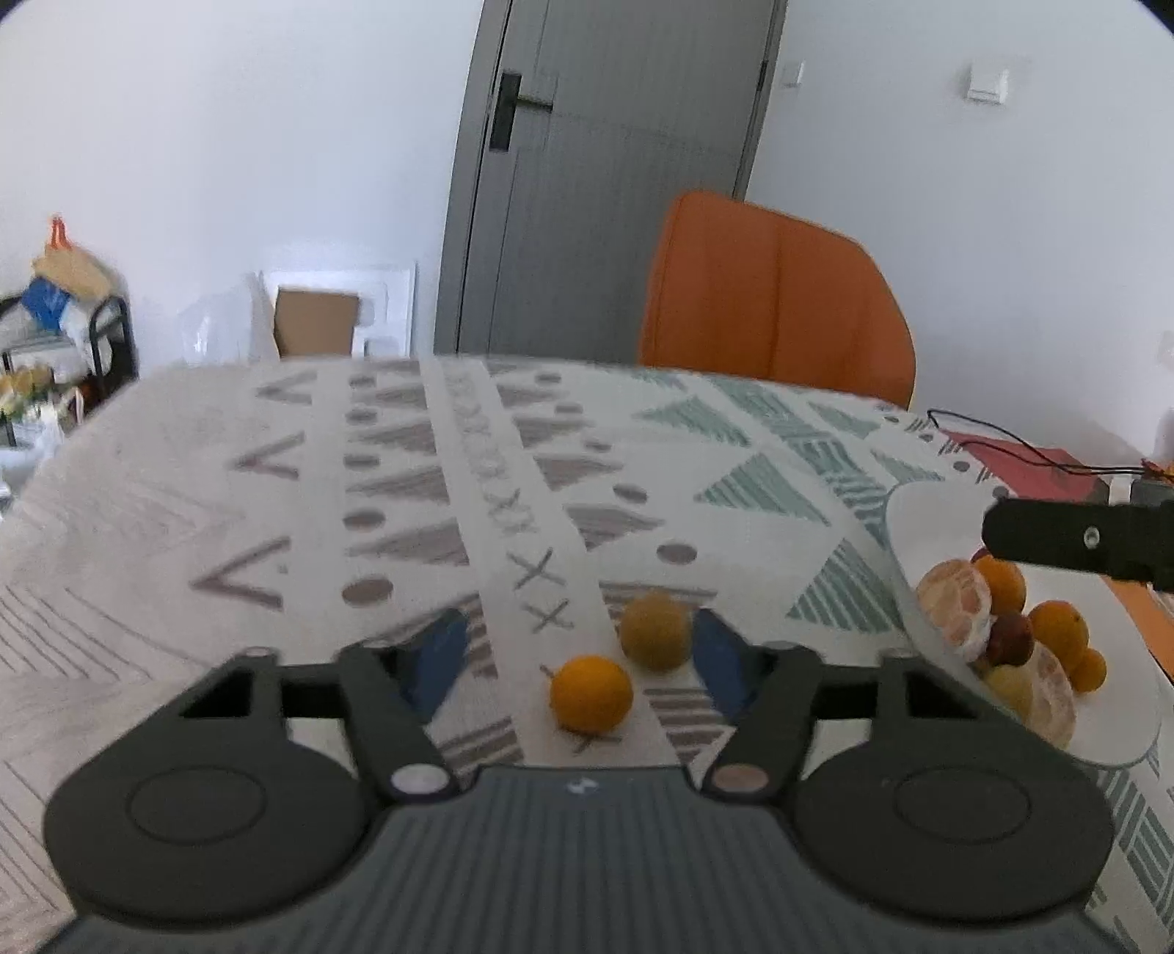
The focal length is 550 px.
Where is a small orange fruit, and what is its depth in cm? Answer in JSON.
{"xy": [588, 690], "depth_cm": 15.2}
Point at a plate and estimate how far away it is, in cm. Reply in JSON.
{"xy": [935, 521], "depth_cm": 25.9}
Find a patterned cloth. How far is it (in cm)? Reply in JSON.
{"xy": [303, 508], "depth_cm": 21.4}
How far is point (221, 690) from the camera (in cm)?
7.3
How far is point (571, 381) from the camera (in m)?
0.373
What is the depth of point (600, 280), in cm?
154.4
